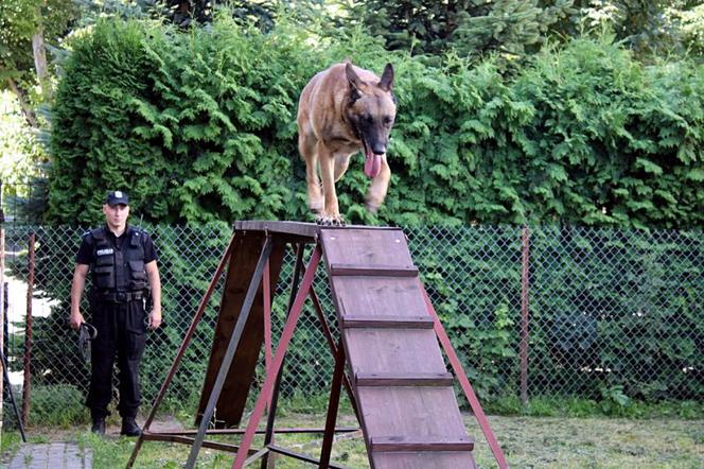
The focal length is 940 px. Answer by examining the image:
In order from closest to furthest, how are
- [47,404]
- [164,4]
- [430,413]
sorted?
1. [430,413]
2. [47,404]
3. [164,4]

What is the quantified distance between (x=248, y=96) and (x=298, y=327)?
2.34 metres

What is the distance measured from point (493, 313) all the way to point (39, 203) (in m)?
4.80

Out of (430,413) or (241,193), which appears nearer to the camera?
(430,413)

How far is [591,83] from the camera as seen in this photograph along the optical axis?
10023 millimetres

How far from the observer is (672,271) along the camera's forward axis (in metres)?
9.98

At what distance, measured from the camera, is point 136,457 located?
745 centimetres

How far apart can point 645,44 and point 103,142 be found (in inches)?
393

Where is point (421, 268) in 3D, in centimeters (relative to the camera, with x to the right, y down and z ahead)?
(71, 35, 962)

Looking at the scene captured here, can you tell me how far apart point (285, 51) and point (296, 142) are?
942mm

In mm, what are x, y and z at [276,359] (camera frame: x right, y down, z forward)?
(-412, 677, 5109)

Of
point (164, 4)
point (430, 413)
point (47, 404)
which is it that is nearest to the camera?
point (430, 413)

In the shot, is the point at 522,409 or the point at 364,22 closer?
the point at 522,409

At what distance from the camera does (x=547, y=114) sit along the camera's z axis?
998 cm

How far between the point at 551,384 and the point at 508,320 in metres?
1.01

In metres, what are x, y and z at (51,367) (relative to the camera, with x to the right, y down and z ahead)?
(-2.82, 1.25, 8.81)

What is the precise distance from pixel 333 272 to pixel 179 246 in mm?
4301

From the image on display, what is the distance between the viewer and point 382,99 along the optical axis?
5.15m

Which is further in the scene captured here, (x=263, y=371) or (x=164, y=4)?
(x=164, y=4)

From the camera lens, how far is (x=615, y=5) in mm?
15562

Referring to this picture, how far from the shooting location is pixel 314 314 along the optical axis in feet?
31.0

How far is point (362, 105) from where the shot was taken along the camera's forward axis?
512cm

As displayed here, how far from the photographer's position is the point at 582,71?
10.2 meters
